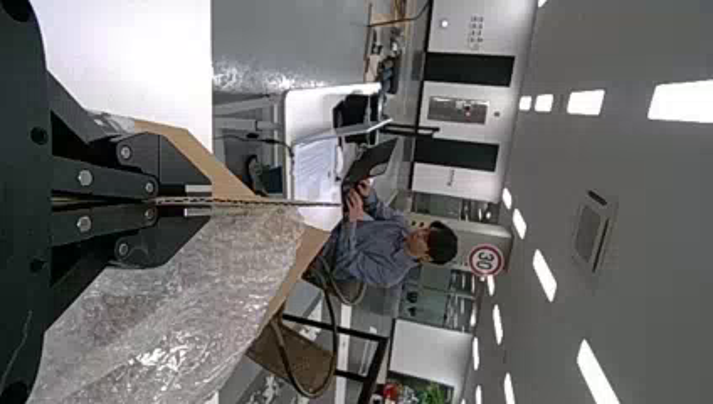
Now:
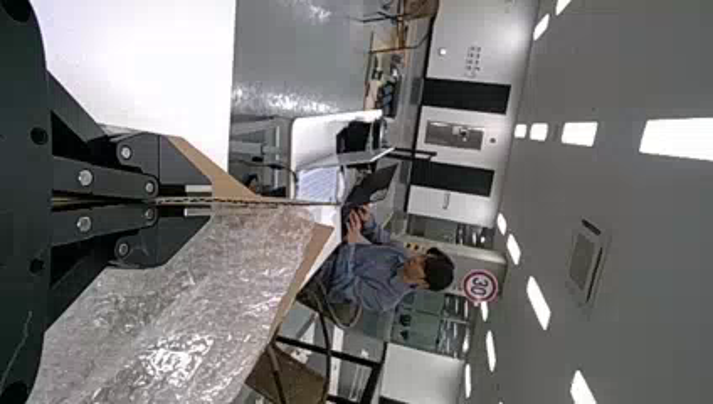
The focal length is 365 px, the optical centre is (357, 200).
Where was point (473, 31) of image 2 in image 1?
[475, 0]
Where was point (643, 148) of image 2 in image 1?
[651, 115]
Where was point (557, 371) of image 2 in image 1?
[564, 342]
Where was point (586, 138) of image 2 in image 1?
[592, 108]
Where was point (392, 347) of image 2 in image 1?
[400, 323]
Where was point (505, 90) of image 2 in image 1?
[509, 61]
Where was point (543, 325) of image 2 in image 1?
[550, 297]
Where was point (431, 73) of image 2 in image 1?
[432, 46]
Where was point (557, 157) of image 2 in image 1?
[563, 128]
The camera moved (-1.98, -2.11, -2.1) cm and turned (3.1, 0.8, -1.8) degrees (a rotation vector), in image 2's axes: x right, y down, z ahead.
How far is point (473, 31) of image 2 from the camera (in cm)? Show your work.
In image 1: (475, 0)
Lens distortion: small
Corrected for the turn = (475, 0) rotated by (-3.1, -0.8, 1.8) degrees = (472, 29)
Parallax in y = 29 - 31 = -2 px, too small to triangulate
Depth ≈ 887.0 cm
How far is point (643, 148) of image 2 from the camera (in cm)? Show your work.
In image 1: (651, 115)
Lens distortion: small
Corrected for the turn = (651, 115) rotated by (-3.1, -0.8, 1.8) degrees = (642, 145)
Parallax in y = 145 - 148 = -3 px, too small to triangulate
Depth ≈ 305.2 cm
